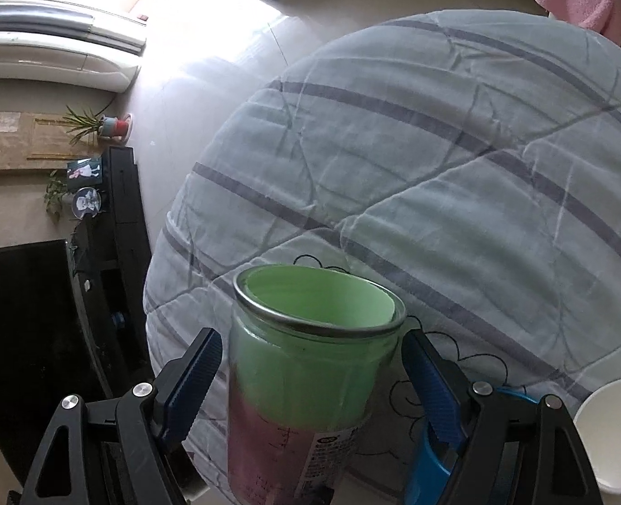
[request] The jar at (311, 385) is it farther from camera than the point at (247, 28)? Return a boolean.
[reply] false
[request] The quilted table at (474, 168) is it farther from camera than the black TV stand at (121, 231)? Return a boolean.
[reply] false
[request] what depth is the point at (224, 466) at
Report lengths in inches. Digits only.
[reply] 7.9
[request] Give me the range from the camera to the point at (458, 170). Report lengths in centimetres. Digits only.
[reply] 10.1
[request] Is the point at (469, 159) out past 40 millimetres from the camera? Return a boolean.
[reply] true
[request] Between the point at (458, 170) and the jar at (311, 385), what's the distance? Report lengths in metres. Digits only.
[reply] 0.099
